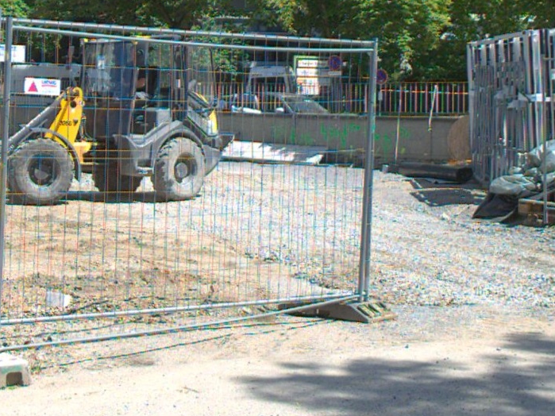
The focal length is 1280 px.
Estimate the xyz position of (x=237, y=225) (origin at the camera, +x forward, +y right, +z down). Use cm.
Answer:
(1656, -53, 22)

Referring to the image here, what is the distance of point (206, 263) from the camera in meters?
13.3

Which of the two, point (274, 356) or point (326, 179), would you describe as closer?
point (274, 356)

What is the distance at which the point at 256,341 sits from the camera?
855cm

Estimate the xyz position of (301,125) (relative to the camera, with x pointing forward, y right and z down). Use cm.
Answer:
(3164, 57, -192)

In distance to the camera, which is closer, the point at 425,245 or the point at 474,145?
the point at 425,245

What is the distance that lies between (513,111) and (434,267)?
7143 millimetres

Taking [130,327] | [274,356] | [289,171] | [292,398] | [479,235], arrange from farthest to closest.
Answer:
[289,171]
[479,235]
[130,327]
[274,356]
[292,398]

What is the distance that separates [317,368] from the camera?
7.81 m

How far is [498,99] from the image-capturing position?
2107 centimetres

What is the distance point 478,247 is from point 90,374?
8334mm

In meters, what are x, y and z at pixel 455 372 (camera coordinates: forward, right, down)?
(7.88, 1.04, 0.92)

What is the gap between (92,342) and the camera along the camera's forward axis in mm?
8382

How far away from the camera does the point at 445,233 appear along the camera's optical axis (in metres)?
16.0

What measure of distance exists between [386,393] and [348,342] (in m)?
1.53

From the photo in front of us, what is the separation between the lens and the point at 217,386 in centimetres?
721

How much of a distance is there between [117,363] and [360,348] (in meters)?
1.70

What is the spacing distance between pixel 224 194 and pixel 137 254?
799 cm

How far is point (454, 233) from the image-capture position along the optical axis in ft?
52.6

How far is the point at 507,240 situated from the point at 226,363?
8187 millimetres

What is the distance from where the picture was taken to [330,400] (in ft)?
23.1

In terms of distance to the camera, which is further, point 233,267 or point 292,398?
point 233,267

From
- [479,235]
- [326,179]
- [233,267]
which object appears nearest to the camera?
[233,267]
